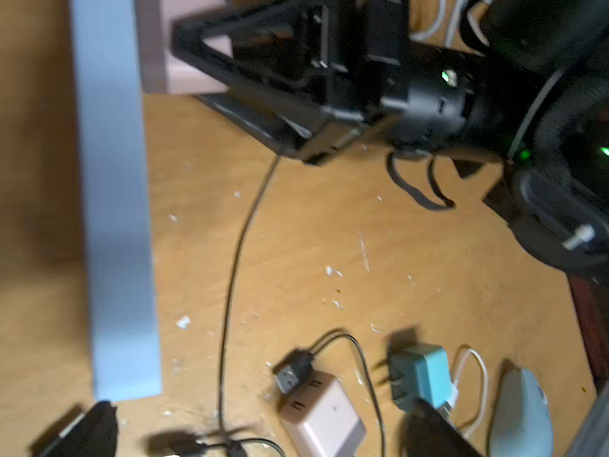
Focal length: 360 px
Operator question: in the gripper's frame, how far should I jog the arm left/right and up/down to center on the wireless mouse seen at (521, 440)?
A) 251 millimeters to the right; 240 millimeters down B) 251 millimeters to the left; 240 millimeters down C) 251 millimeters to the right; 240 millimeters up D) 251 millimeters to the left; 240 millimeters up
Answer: A
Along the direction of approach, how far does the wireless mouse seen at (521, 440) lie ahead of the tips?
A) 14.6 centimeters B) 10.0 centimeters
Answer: A
